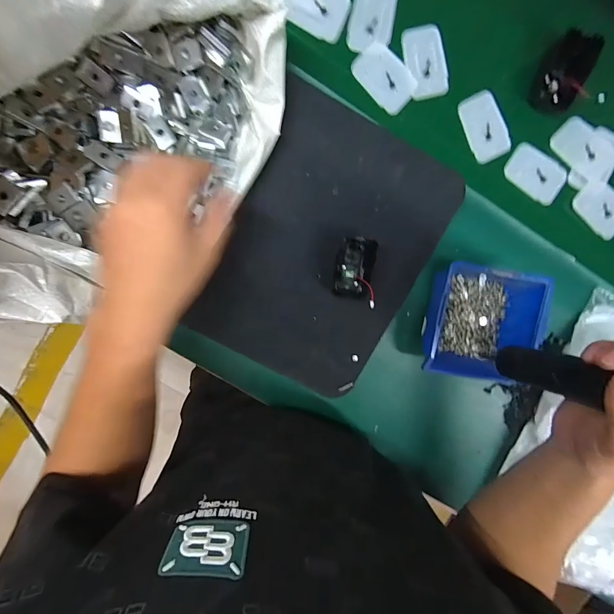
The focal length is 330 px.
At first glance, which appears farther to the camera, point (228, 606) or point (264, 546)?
point (264, 546)

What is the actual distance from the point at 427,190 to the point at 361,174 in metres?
0.08

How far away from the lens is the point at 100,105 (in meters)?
0.31

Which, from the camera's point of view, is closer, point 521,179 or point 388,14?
point 388,14

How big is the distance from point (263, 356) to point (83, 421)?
185 mm

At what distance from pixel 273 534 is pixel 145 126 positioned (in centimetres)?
36.5

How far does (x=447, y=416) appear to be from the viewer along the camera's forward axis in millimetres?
448

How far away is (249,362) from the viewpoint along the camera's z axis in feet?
1.28

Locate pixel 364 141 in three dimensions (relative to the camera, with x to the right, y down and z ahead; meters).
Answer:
(0.064, -0.185, 0.366)

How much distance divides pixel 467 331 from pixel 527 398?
0.12 m

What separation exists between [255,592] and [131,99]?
398 mm

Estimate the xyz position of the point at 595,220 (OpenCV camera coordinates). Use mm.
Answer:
(346, -105, 400)

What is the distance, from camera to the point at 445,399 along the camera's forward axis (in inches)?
17.60

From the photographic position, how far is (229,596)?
16.9cm

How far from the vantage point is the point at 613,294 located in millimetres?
401

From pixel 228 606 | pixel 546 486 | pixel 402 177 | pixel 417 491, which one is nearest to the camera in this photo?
pixel 228 606

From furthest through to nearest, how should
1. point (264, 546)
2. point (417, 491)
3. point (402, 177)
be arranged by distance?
point (402, 177) > point (417, 491) > point (264, 546)

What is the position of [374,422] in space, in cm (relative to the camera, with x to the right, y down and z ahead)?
(8.5, 14.7, 42.4)

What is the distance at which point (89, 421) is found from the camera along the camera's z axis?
25.7cm

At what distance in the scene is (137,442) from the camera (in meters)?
0.30

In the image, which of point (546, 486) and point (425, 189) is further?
point (425, 189)

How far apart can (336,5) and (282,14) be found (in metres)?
0.10

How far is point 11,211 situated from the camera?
0.916 feet
